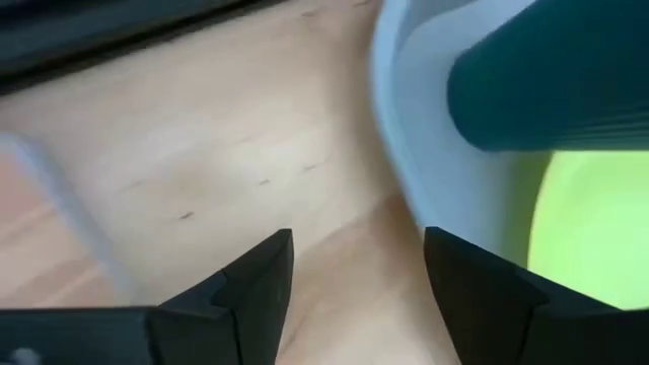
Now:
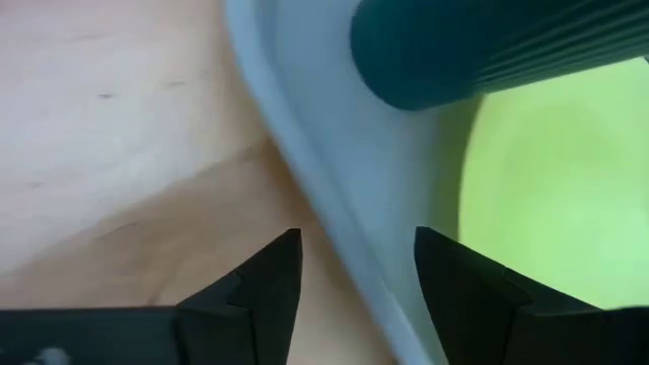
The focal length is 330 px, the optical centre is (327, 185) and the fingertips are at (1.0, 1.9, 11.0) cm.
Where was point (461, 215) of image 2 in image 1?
[531, 259]
